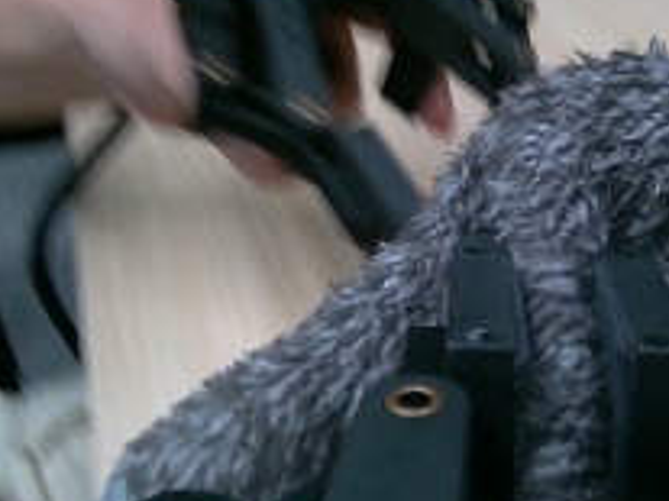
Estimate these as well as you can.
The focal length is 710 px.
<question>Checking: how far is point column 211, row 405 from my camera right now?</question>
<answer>Approximately 9.2 centimeters.</answer>
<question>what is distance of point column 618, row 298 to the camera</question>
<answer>Approximately 7.5 centimeters.</answer>
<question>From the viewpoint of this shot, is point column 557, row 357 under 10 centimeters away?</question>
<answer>Yep.</answer>
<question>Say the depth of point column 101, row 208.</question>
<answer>Approximately 37.6 centimeters.</answer>
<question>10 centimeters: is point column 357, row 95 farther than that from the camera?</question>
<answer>Yep.</answer>
